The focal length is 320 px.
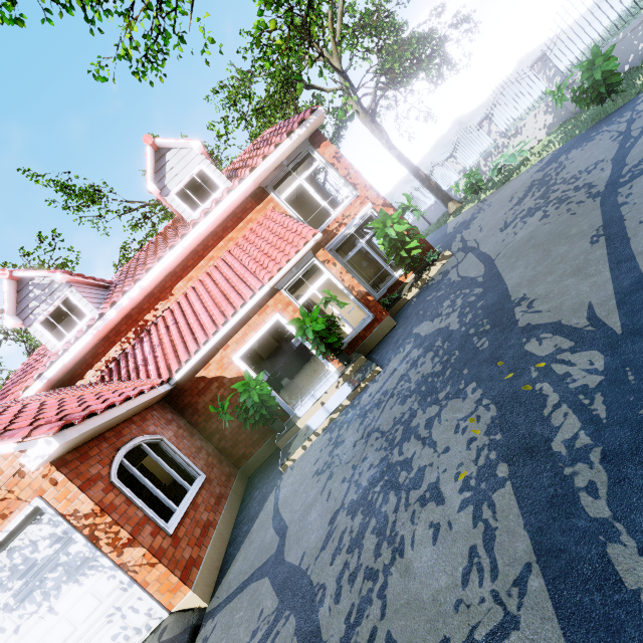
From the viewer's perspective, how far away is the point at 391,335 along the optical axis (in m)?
8.55

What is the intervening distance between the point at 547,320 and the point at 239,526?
21.0ft

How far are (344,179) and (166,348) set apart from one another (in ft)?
25.9

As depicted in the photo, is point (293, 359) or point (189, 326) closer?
point (189, 326)

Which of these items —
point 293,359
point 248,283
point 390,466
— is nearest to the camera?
point 390,466

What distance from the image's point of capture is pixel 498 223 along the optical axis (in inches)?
344

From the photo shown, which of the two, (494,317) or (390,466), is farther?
(494,317)

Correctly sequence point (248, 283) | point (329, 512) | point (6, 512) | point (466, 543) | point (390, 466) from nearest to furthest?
1. point (466, 543)
2. point (390, 466)
3. point (329, 512)
4. point (6, 512)
5. point (248, 283)

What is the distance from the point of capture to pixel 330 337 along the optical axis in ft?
25.3

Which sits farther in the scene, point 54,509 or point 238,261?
point 238,261

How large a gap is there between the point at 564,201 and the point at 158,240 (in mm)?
12645

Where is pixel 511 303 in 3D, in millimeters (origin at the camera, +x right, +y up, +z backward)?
(2732, 252, -4613)

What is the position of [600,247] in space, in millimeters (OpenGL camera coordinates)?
(3423, 907, -3947)

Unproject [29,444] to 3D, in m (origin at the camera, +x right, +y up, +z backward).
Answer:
(-3.91, -1.65, -4.31)

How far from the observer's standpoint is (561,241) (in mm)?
4918

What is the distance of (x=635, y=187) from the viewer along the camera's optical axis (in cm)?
441

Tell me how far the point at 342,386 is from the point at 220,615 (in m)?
4.63

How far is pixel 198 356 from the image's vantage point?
830 centimetres

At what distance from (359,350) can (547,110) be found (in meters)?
12.1

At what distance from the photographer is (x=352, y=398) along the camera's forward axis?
6.87 metres

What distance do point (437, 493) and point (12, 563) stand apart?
6125 mm

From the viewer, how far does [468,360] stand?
4340 mm

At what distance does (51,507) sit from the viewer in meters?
4.60
